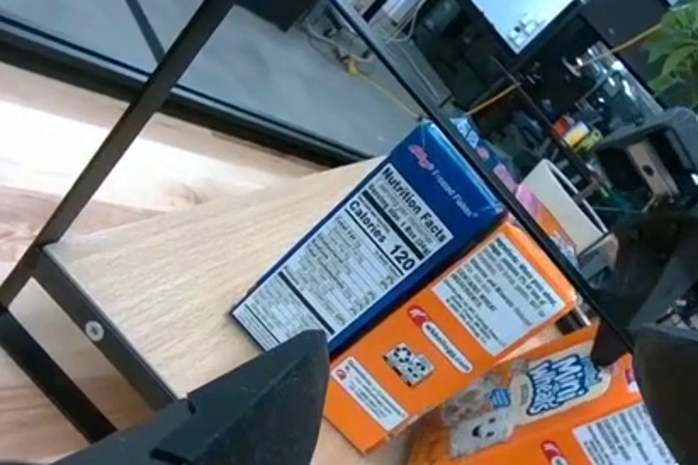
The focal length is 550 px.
Input: What translation, sideways and vertical only, points the jaws at the blue cereal box at pixel (422, 209)?
Output: 0.013 m to the left, then 0.005 m up
Input: Is my end effector aligned on the orange box at pixel (501, 294) inside 0.01 m?
Output: no
Input: so is the light plywood shelf board at pixel (165, 268) left of the tool tip or what
Output: yes
Input: What is the projected distance from the fingertips to the light plywood shelf board at pixel (165, 268) along the approach direction?
Output: 0.115 m
Input: Moving forward 0.2 m along where it's aimed, does the hand stay short of the orange box at pixel (501, 294)?
Output: no
Input: From the tips of the fingers, how far forward along the approach axis is the blue cereal box at pixel (422, 209)?
Output: 0.087 m
